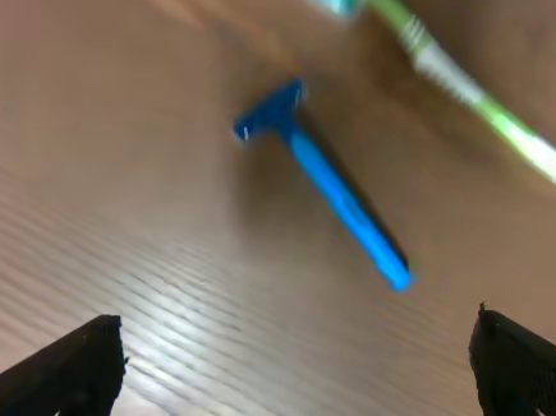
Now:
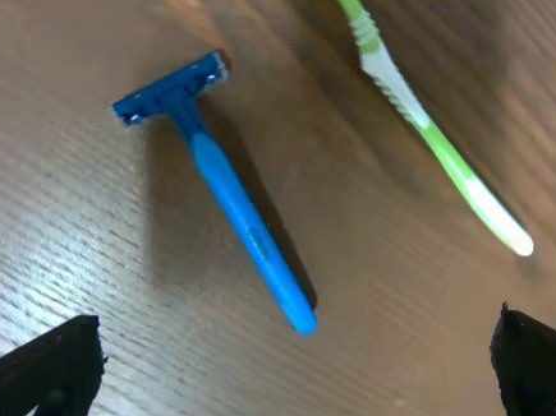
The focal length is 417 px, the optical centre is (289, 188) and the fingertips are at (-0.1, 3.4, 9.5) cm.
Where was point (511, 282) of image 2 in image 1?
out of view
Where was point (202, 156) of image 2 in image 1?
[300, 151]
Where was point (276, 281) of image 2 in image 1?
[370, 242]
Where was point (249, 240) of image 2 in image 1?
[344, 211]
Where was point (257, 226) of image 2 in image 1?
[349, 199]
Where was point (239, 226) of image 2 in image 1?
[334, 200]
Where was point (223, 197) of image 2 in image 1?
[318, 179]
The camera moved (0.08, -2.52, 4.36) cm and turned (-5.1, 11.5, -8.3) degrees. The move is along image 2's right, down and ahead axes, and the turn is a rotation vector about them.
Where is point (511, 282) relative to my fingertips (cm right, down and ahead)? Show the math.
Match in image 1: out of view, so can't triangulate
Estimated depth: about 20.2 cm
Right of the camera: about 10.9 cm
Down from the camera: about 4.6 cm
From the fingertips = (right, down, depth) - fingertips = (10.9, 4.6, 20.2) - (-0.1, 3.4, 9.5) = (11.0, 1.2, 10.7) cm
Would the fingertips close on that exact spot? no
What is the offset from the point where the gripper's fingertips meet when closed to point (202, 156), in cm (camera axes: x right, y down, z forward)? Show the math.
Match in image 1: (300, 151)
Lens distortion: small
Without the rotation = (300, 151) rotated by (5.1, -11.5, 8.3) degrees = (224, 108)
Disparity in y = 108 - 156 = -48 px
Pixels from centre = 108 - 188 = -80 px
Depth = (focal length * move down - pixels from centre * move ahead) / disparity = (417 * (-2.52) - (-80) * 4.36) / (-48) = (-1050.84 - (-348.8)) / (-48) = -702.04 / (-48) = 14.6 cm
Right of the camera = (x - centre x) * depth / focal length = (202 - 289) * 14.6 / 417 = -3.0 cm
Down from the camera = (y - centre y) * depth / focal length = (156 - 188) * 14.6 / 417 = -1.1 cm
From the fingertips = (right, down, depth) - fingertips = (-3.0, -1.1, 14.6) - (-0.1, 3.4, 9.5) = (-2.9, -4.5, 5.1) cm
Would the fingertips close on that exact spot? no
